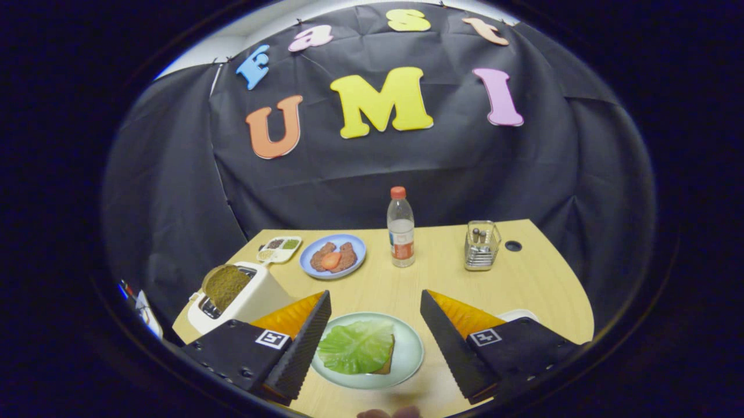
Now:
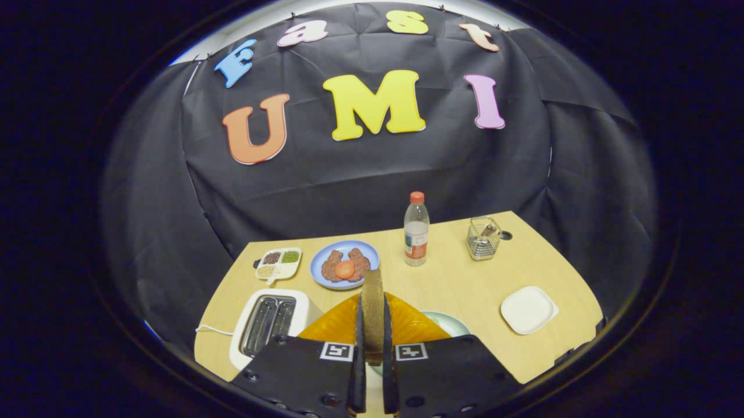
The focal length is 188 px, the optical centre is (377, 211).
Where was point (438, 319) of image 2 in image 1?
[395, 327]
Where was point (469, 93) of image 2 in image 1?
[480, 87]
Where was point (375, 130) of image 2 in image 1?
[381, 128]
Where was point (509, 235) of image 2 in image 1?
[518, 247]
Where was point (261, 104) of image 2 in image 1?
[278, 105]
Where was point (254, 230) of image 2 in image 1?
[270, 219]
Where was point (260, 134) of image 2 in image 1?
[278, 132]
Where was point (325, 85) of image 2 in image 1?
[332, 85]
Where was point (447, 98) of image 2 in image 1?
[457, 94]
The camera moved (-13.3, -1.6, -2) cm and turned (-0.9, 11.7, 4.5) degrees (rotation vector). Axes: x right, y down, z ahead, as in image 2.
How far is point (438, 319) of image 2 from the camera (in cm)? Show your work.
Same point in image 1: (395, 327)
Lens distortion: too large to triangulate
Estimated depth ≈ 31.2 cm
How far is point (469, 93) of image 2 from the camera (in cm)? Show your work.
Same point in image 1: (480, 87)
Lens distortion: too large to triangulate
Estimated depth ≈ 54.8 cm
